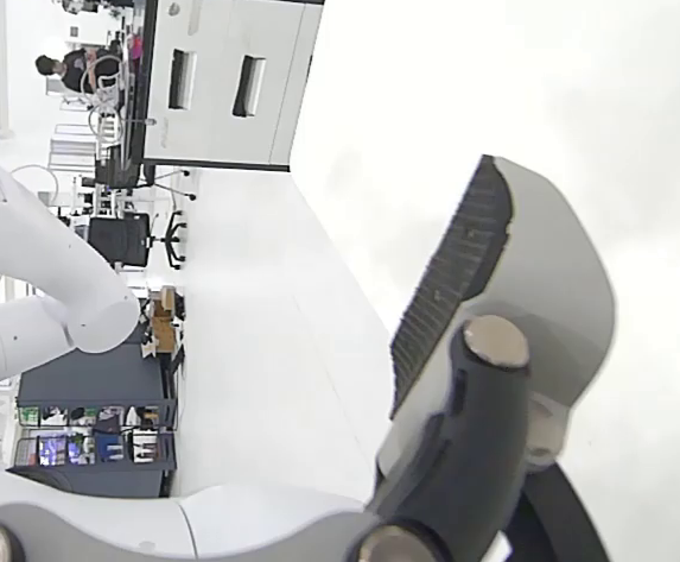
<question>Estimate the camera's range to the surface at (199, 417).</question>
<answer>About 4.215 meters</answer>
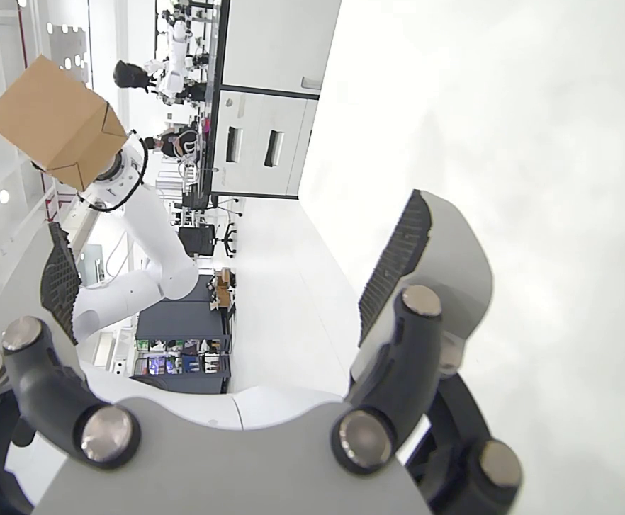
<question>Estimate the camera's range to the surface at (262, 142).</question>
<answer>About 1.032 meters</answer>
